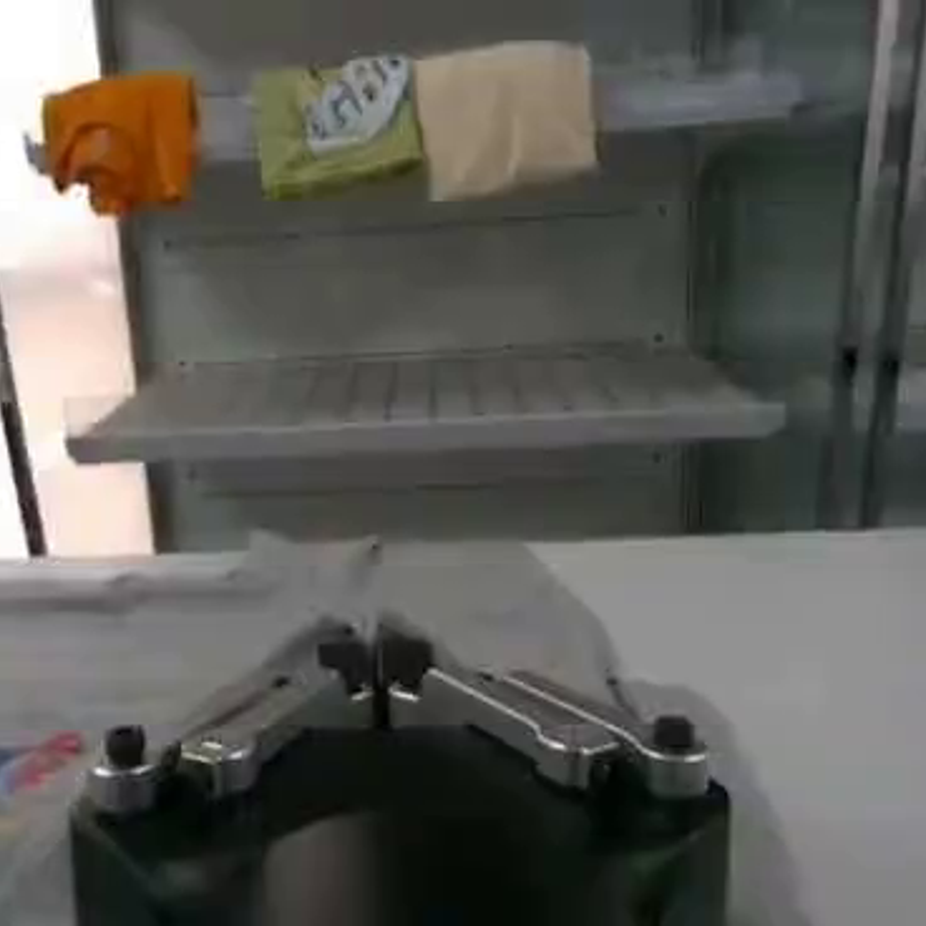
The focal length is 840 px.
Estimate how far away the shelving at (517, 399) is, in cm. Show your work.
True span ≈ 85.8 cm
Edges: (110, 416), (744, 391)
Apparent span = √((744 - 110)² + (416 - 391)²) = 634 px
Depth = focal length × true span / apparent span = 840 × 85.8 / 634 = 113.7 cm
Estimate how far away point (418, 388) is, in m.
1.187
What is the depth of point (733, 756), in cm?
32.0
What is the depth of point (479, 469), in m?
1.402
